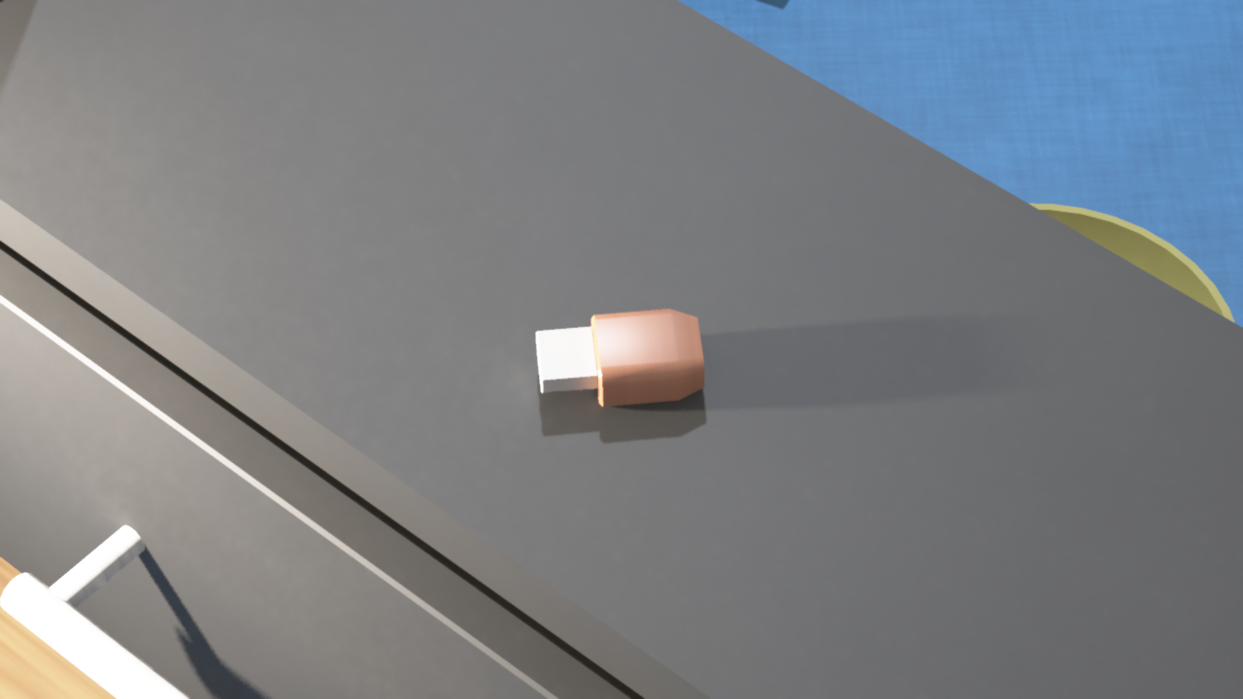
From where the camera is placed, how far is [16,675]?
101.4 centimetres

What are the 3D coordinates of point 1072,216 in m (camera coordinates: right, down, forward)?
(0.163, -0.048, 1.118)

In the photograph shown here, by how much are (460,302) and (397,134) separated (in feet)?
0.19

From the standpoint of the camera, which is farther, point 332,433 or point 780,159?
point 780,159

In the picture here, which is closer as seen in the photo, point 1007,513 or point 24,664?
point 1007,513

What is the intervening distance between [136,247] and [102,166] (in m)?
0.03

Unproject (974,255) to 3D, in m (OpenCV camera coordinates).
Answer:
(0.082, -0.022, 0.718)

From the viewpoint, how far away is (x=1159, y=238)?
3.638 ft

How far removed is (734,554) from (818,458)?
0.106 ft

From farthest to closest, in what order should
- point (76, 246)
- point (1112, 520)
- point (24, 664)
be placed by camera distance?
1. point (24, 664)
2. point (76, 246)
3. point (1112, 520)

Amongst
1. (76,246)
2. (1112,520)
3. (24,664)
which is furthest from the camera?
(24,664)

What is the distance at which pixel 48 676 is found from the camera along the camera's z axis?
3.324 ft

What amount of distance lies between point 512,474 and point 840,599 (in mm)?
78

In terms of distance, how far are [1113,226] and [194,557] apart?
0.47m

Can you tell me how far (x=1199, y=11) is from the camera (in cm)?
123.7

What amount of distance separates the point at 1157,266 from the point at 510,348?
463 mm

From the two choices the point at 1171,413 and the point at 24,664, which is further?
the point at 24,664

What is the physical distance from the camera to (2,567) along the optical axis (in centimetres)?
104.2

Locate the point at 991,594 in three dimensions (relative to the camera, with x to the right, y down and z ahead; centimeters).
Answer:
(7.8, 5.2, 65.5)

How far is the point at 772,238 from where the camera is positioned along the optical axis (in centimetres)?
72.2

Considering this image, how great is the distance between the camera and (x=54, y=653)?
1.02 m

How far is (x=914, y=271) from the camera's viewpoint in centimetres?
71.5

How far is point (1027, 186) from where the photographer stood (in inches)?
46.31
